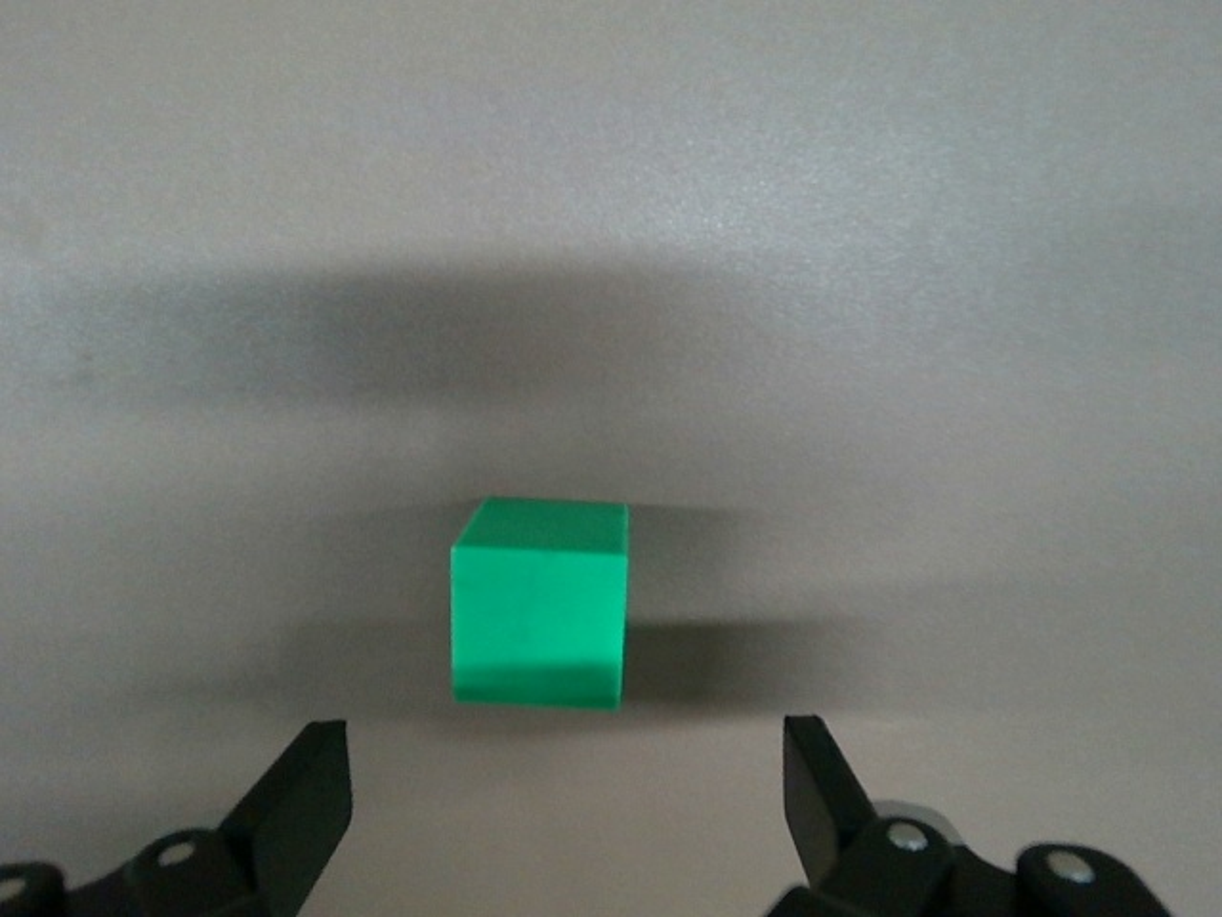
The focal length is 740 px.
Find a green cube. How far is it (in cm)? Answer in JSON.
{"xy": [543, 602], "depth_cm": 15.0}
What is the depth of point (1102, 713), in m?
0.193
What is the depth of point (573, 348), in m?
0.171
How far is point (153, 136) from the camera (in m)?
0.161
